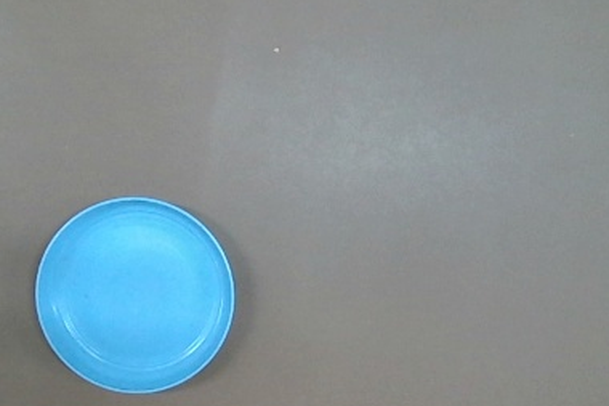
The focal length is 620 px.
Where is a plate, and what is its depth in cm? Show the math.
Location: (133, 283)
Endpoints: (36, 295), (233, 295)
Size in pixels = 233 − 36 = 197 px
True size ≈ 19.8 cm
Depth = focal length × true size ÷ size in pixels = 620 × 19.8 ÷ 197 = 62.3 cm
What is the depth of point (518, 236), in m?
0.642
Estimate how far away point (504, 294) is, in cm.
64.8
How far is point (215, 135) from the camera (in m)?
0.627
